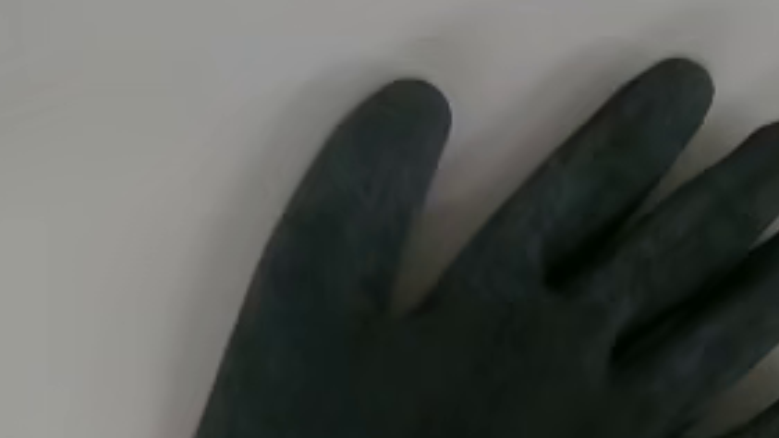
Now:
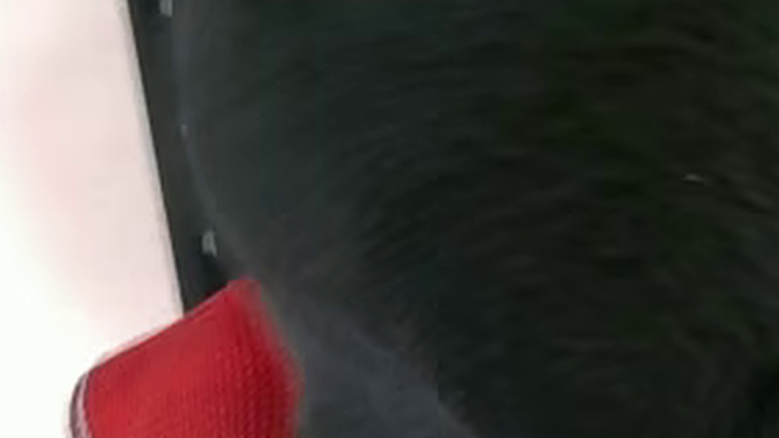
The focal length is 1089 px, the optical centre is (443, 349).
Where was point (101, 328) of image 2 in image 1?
out of view
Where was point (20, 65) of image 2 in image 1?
out of view
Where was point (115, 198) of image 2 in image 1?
out of view
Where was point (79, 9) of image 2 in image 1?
out of view
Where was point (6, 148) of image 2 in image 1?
out of view
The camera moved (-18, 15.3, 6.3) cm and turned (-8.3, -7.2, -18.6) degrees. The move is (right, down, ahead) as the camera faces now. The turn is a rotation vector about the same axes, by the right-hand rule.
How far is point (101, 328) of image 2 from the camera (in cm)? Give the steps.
In image 1: out of view, so can't triangulate
Estimated depth ≈ 27.9 cm
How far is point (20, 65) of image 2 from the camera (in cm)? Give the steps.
In image 1: out of view, so can't triangulate
Estimated depth ≈ 26.6 cm
